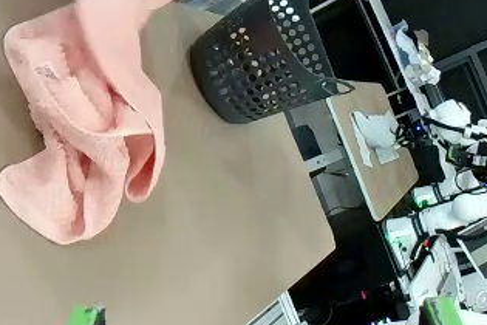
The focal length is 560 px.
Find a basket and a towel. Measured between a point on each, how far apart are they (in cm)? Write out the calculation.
Basket: pixel (258, 62), depth ≈ 93.9 cm
Towel: pixel (73, 58), depth ≈ 64.1 cm
Offset across the image ≈ 22.4 cm
Depth offset = 93.9 − 64.1 = 29.8 cm
Total distance = √(offset across the image² + depth offset²) = √(22.4² + 29.8²) = 37.3 cm
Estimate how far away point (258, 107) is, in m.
1.019
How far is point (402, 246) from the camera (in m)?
2.196
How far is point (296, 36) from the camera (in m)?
1.124
